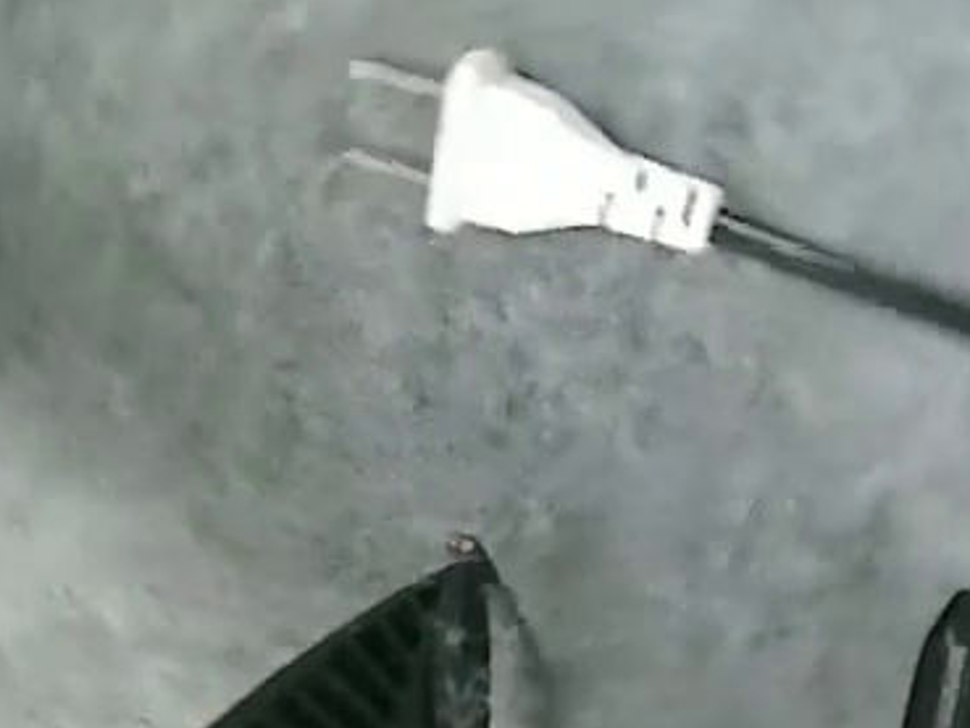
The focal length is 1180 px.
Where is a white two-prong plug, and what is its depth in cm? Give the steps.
Location: (521, 166)
Endpoints: (528, 231), (540, 84)
Apparent size = √((540 − 528)² + (231 − 84)²) = 147 px
Physical size ≈ 2.0 cm
Depth = focal length × physical size / apparent size = 1180 × 2.0 / 147 = 16.1 cm
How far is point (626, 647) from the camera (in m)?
0.20
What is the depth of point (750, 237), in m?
0.17
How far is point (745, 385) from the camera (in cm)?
17.4
